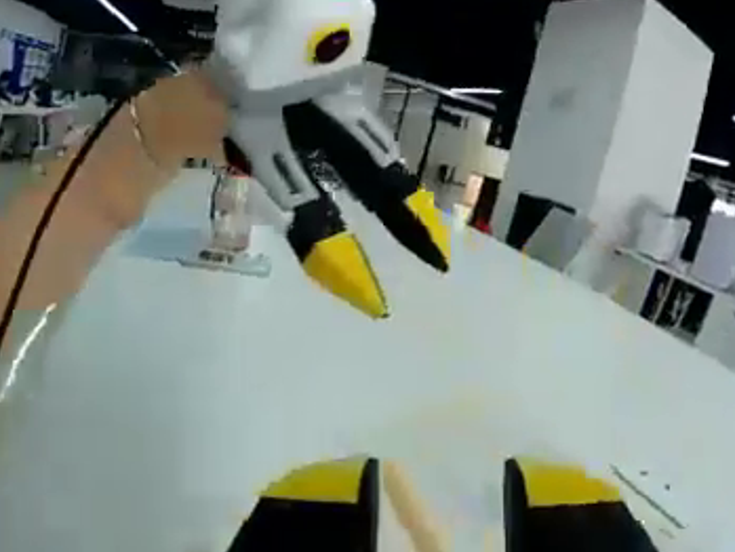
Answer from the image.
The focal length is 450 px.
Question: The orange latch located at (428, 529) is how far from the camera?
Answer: 301 mm

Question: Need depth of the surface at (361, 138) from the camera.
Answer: 255 mm

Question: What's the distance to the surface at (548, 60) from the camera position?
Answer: 3170 mm

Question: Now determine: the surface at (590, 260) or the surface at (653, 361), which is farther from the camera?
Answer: The surface at (590, 260)

